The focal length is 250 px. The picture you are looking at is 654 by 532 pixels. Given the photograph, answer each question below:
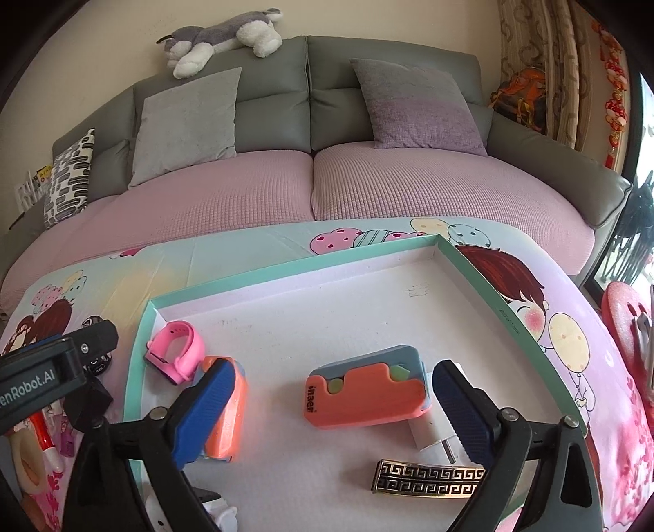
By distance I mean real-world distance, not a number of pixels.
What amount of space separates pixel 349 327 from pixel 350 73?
0.931m

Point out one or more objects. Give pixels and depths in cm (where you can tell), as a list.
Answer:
- gold-patterned buckle (429, 479): 9.8 cm
- grey sofa (307, 107): 72.1 cm
- red marker (45, 442)
- teal-rimmed tray (286, 270): 21.2 cm
- pink watch (176, 356)

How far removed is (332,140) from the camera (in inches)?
29.39

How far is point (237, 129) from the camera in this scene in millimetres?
661

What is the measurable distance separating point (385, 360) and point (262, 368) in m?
0.091

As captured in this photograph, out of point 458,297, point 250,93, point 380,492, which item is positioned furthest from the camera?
point 250,93

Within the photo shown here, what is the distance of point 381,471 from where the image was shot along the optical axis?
0.346 feet

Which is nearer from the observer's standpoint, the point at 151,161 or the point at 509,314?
the point at 509,314

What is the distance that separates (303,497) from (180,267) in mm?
269

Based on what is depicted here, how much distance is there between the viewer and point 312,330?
193mm

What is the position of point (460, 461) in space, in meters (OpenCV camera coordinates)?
(0.079, 0.106, 0.113)

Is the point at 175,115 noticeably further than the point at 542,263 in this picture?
Yes

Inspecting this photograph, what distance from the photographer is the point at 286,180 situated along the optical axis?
1.606 feet

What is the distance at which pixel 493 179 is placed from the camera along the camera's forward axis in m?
0.472

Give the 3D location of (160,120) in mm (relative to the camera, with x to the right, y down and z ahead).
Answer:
(-563, -555, 539)

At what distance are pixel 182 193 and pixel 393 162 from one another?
18.73 inches

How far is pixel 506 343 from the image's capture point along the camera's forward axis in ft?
0.539

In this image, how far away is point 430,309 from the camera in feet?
0.665
